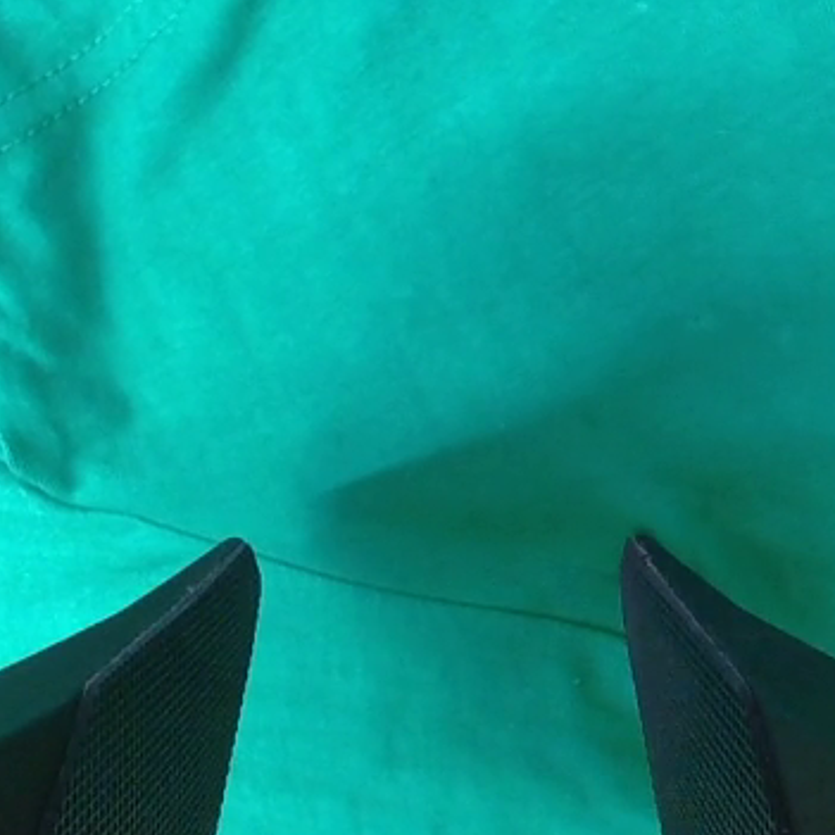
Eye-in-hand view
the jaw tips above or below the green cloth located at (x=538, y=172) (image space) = below
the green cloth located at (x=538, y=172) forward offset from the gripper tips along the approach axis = 37 mm
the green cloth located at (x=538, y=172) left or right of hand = right
